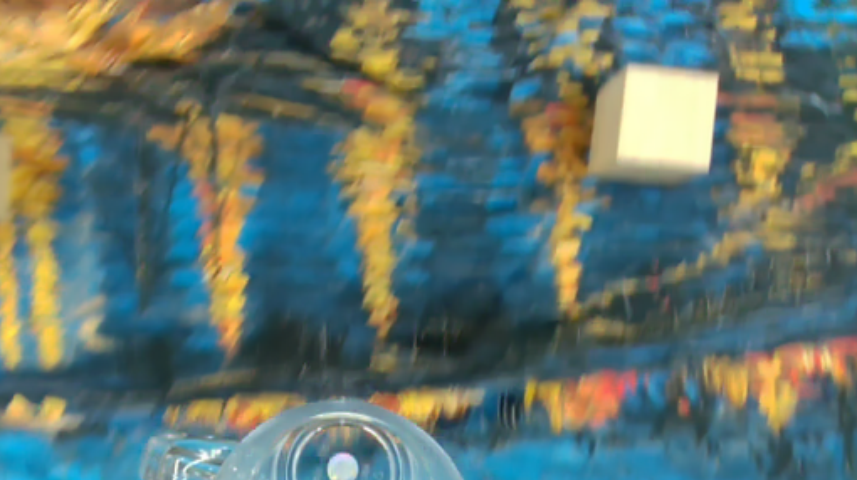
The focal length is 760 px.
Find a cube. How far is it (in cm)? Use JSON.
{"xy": [651, 140], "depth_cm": 48.8}
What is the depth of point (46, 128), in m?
0.547
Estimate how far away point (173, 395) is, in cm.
55.1
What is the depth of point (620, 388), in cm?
54.9
